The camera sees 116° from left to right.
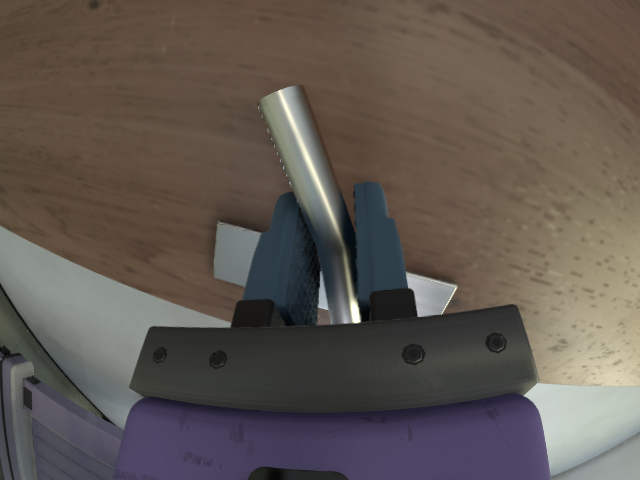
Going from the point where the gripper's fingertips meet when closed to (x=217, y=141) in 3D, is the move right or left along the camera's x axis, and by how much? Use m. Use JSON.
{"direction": "left", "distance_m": 0.062}

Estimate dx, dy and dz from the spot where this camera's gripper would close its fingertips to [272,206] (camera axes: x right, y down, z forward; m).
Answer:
(-0.033, -0.011, 0.042)

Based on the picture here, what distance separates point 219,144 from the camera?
0.160m

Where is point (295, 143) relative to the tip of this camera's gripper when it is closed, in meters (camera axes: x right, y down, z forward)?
(-0.014, -0.023, -0.036)

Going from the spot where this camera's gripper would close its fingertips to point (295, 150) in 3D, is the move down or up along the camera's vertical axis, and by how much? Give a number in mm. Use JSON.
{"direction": "up", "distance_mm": 21}

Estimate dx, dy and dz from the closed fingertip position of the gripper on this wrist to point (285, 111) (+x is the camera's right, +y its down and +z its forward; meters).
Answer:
(-0.017, -0.033, -0.039)

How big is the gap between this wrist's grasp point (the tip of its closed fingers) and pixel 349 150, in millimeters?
45

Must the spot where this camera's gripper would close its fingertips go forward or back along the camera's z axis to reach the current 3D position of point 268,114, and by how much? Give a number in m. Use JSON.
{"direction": "back", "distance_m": 0.037}

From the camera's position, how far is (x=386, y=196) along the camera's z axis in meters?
0.163

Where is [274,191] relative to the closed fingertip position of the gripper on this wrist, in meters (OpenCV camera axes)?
(-0.032, -0.019, 0.038)

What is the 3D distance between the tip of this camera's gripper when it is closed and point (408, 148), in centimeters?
5.7

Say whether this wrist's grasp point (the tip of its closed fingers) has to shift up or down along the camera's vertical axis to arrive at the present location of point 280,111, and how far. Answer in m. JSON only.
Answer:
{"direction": "up", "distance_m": 0.033}

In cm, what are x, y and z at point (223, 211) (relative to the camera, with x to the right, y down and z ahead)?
(-5.6, -1.7, 17.8)

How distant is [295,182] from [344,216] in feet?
0.066

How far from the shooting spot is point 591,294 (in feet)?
0.573

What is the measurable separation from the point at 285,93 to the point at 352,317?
0.085 m

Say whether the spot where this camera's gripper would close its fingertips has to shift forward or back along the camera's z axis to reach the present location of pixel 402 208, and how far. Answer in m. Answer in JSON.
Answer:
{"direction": "forward", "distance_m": 0.034}

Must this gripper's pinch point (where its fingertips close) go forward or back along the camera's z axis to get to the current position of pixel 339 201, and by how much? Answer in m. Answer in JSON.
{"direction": "back", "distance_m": 0.027}

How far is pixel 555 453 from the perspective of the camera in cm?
74.4
